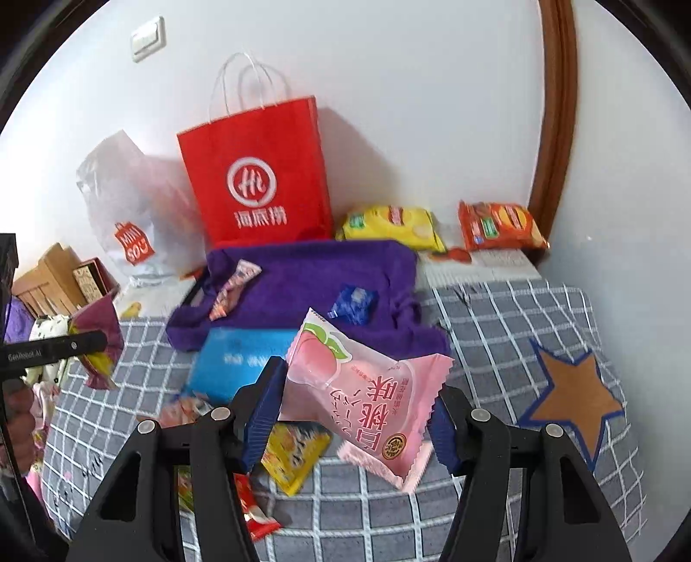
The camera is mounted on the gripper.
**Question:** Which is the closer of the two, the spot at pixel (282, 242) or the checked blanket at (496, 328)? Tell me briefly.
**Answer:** The checked blanket at (496, 328), by the look of it.

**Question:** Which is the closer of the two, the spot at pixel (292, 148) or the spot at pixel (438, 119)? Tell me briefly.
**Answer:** The spot at pixel (292, 148), by the look of it.

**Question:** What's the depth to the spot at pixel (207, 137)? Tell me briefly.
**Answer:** Roughly 12.3 inches from the viewpoint.

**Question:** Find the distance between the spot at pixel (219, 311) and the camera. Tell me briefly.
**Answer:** Roughly 13.9 inches from the viewpoint.

